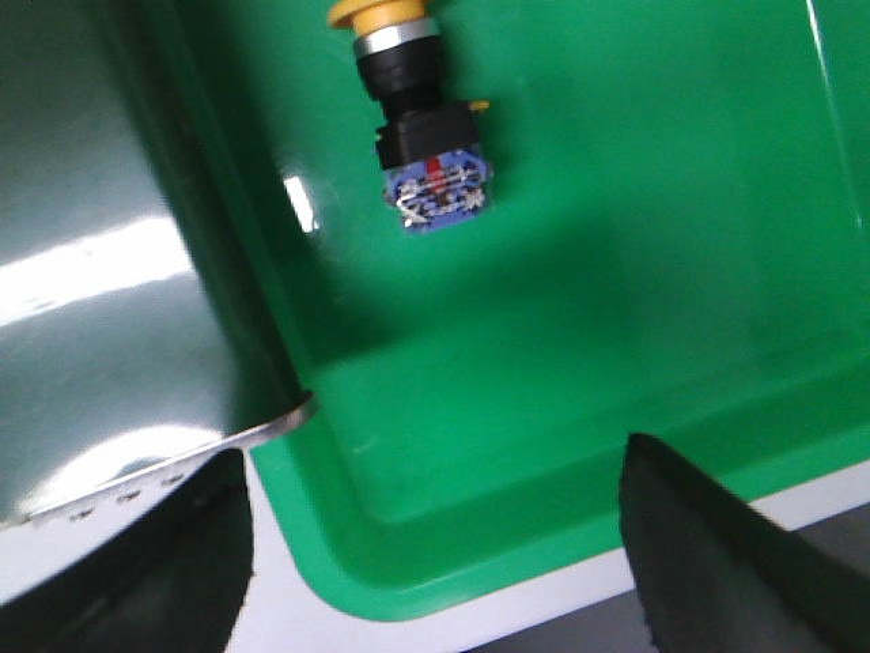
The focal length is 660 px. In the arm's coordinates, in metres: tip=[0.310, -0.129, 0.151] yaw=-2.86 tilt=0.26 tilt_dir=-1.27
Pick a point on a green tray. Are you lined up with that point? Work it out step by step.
Green tray: at (659, 278)
Where the gripper would land: (441, 358)
Error right in the picture ≈ 0.084 m
Error up in the picture ≈ 0.028 m
Picture right, in the arm's axes = (cos(yaw), sin(yaw)) = (cos(-2.86), sin(-2.86)) = (-0.961, -0.278)
Picture up, in the arm's axes = (-sin(yaw), cos(yaw)) = (0.278, -0.961)
Move = error right × picture right + error up × picture up = 0.084 × (-0.961, -0.278) + 0.028 × (0.278, -0.961) = (-0.073, -0.050) m
New position = tip + move = (0.310, -0.129) + (-0.073, -0.050) = (0.237, -0.179) m
Distance to move = √((-0.073)² + (-0.050)²) = 0.088 m
Lined up (within 0.02 m)? 0.088 ≥ 0.02, so no
